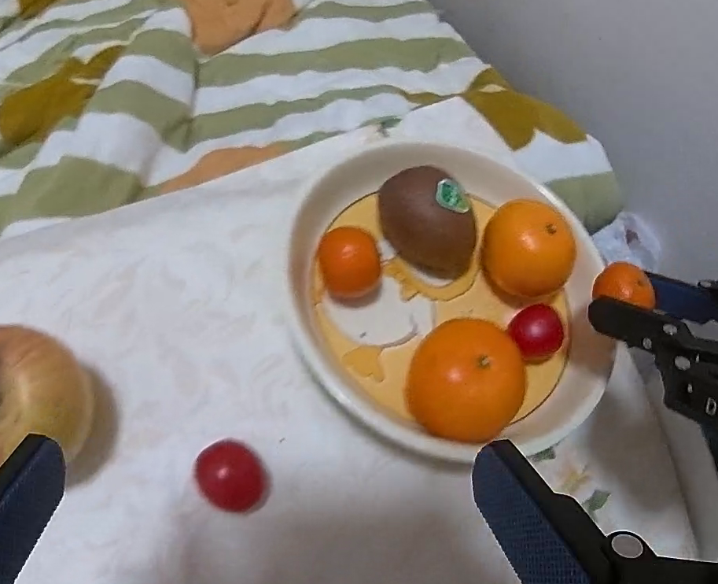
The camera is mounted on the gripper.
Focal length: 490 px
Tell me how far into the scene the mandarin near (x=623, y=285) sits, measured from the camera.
22.0 cm
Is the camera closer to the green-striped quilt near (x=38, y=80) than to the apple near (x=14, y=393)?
No
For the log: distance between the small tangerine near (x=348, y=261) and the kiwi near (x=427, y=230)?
5.0 cm
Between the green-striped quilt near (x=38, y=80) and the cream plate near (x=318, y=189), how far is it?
58.4 cm
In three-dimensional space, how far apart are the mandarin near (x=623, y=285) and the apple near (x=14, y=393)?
28.1 cm
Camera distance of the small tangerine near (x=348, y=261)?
24.0 cm
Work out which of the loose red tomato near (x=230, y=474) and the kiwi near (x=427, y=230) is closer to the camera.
The loose red tomato
